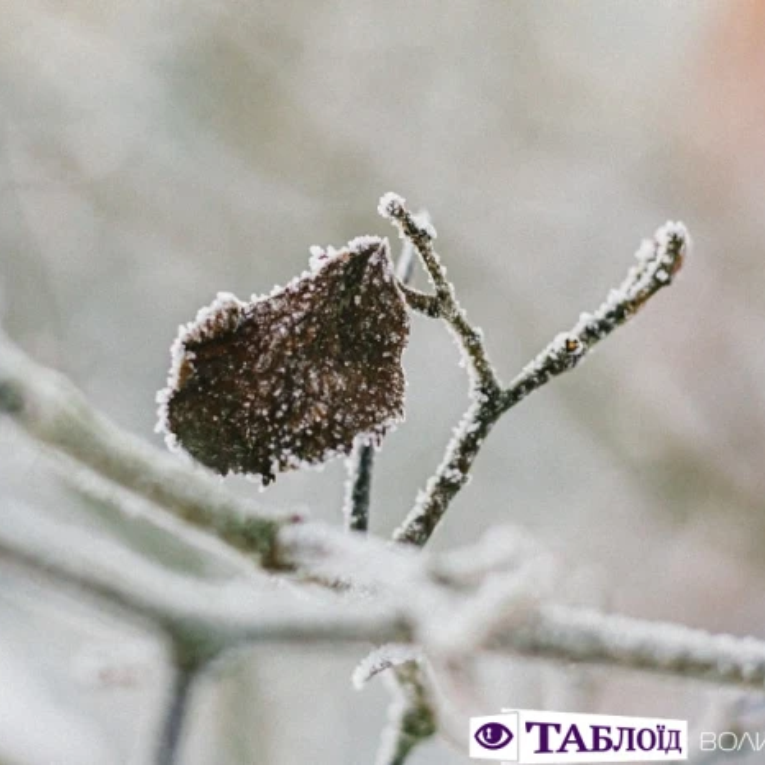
**Quick one: depth of the frost-covered branch seen at x=532, y=375 (cm)?**
15.8

**Give the true size of the frost-covered branch seen at x=532, y=375 along its longest axis. Answer in cm.**
4.8

